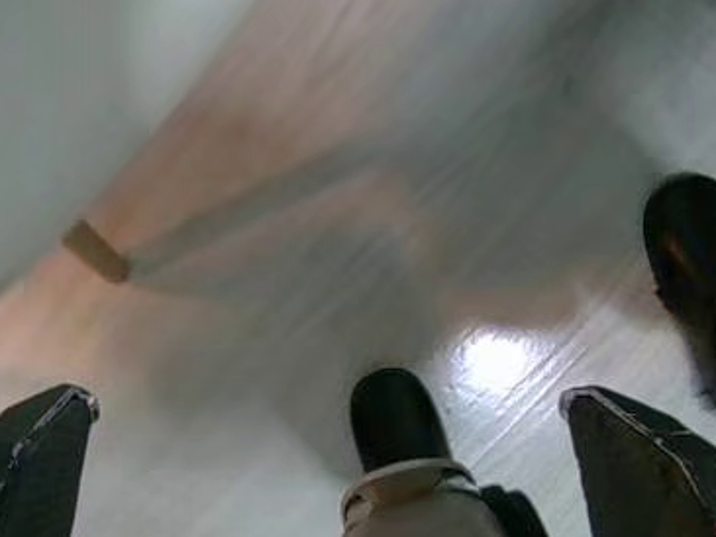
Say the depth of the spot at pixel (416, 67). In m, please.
0.596 metres
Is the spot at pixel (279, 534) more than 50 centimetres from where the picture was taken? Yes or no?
yes
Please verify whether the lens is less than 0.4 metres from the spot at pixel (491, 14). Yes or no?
no
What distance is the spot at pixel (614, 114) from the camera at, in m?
0.608 metres
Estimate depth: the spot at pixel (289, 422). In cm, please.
60.5 centimetres
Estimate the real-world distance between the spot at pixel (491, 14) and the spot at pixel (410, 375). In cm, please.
26.9 centimetres
